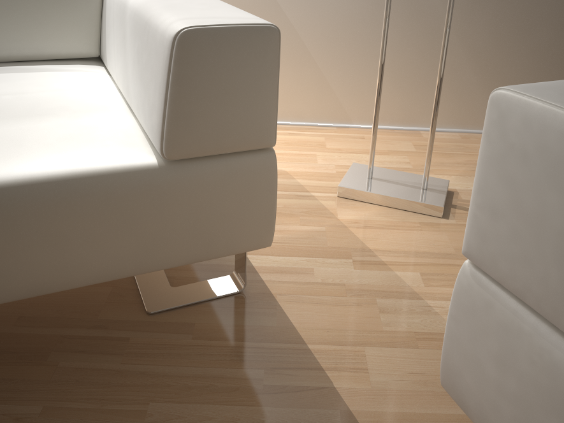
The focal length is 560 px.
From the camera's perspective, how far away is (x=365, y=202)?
156cm

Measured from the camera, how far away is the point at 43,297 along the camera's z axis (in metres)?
1.15

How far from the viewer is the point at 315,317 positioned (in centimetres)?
113

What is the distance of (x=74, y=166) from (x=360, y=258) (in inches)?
28.6

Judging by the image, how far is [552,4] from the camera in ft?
6.11

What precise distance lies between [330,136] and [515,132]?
1.49 m

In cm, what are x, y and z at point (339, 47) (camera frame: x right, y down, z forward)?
(21, -59, 195)

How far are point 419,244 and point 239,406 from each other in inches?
25.1

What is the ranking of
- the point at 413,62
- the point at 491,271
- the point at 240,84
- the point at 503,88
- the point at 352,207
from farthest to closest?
the point at 413,62 → the point at 352,207 → the point at 240,84 → the point at 491,271 → the point at 503,88

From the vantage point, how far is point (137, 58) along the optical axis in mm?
917

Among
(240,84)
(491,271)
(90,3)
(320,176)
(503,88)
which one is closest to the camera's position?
(503,88)

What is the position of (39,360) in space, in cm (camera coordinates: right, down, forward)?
(-41, 25, 100)

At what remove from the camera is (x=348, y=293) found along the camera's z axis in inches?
47.2

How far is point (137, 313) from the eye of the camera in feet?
3.67

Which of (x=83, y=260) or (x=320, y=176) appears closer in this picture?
(x=83, y=260)

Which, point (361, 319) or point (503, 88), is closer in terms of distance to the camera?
point (503, 88)

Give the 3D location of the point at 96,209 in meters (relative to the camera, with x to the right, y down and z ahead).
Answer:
(-0.27, 0.00, 0.81)

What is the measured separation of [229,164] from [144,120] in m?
0.16

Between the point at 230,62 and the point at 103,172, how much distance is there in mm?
241

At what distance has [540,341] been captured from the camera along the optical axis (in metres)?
0.56

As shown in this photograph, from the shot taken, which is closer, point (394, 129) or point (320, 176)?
point (320, 176)

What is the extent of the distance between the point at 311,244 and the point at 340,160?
53cm

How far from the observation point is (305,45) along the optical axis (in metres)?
1.94
